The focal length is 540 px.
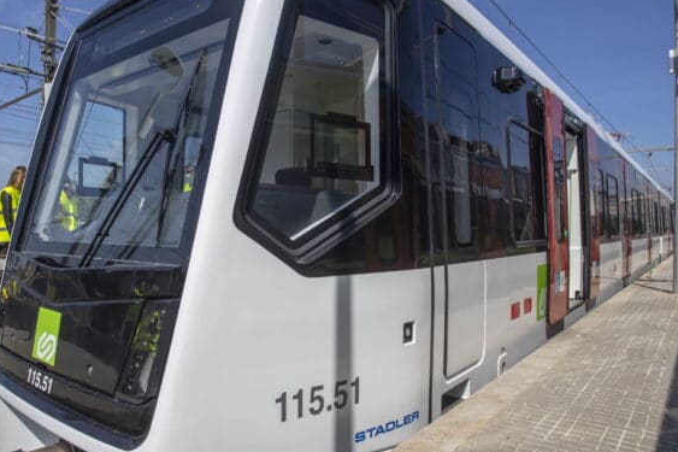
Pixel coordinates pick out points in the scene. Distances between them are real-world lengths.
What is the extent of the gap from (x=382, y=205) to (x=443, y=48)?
1.38 meters

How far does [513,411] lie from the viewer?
3.95 metres

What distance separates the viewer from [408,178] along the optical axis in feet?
9.67

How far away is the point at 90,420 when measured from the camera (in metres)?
2.17

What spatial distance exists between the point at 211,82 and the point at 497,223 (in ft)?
8.91

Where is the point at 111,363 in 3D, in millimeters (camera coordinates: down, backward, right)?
(563, -2125, -935)

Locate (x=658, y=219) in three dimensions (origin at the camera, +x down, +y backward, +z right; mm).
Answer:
(-208, -18900, 10407)

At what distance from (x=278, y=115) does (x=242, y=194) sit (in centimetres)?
44

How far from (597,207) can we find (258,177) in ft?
24.4

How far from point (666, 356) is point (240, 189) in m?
5.69

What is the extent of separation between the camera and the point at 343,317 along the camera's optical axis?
2.52 metres

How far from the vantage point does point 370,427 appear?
269cm

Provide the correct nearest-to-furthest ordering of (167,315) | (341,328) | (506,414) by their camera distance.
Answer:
1. (167,315)
2. (341,328)
3. (506,414)

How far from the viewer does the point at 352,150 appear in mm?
2680

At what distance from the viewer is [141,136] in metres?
2.66

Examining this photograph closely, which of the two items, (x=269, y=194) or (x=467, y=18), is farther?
(x=467, y=18)

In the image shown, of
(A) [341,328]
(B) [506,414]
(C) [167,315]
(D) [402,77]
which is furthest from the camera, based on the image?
(B) [506,414]

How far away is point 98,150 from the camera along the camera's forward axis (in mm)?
2993

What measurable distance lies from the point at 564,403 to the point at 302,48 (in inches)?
132

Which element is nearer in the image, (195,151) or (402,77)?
(195,151)

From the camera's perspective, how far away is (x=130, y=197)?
2480 mm

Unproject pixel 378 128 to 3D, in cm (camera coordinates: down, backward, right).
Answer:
(-51, -283, 20)

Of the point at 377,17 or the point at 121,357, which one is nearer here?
the point at 121,357
